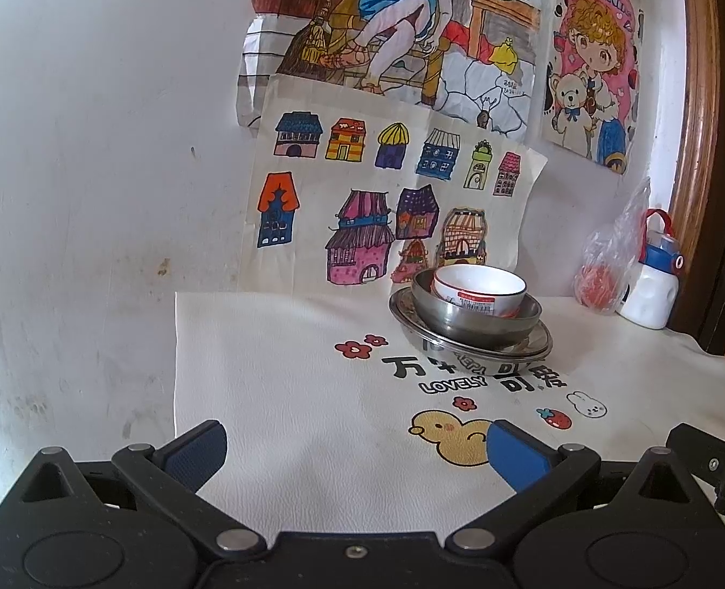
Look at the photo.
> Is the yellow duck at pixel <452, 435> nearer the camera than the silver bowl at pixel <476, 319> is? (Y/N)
Y.
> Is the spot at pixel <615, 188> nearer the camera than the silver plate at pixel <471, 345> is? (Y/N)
N.
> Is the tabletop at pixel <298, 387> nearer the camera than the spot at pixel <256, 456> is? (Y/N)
N.
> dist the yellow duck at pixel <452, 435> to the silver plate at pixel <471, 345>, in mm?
In the real scene, the yellow duck at pixel <452, 435> and the silver plate at pixel <471, 345> are separated by 96 mm, point to point.
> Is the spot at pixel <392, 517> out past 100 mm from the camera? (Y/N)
Y.
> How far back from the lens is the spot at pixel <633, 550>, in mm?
The spot at pixel <633, 550> lies at roughly 45 mm from the camera.
